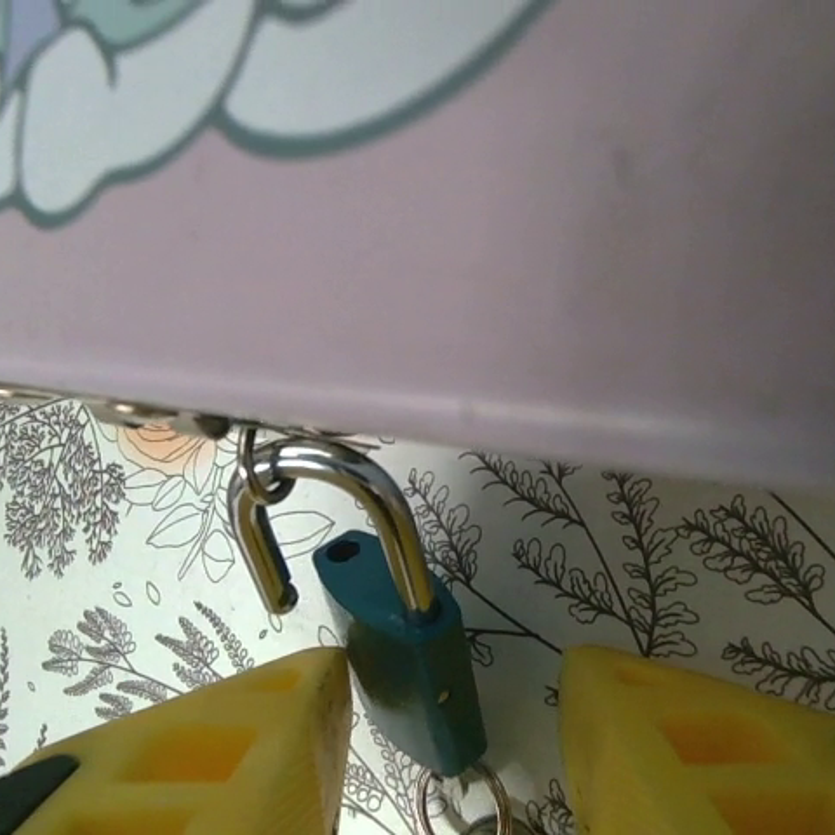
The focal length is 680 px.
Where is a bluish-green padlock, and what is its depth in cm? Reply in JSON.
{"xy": [411, 656], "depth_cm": 8.1}
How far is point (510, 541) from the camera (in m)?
0.10
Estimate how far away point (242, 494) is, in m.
0.08
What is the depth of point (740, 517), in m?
0.09
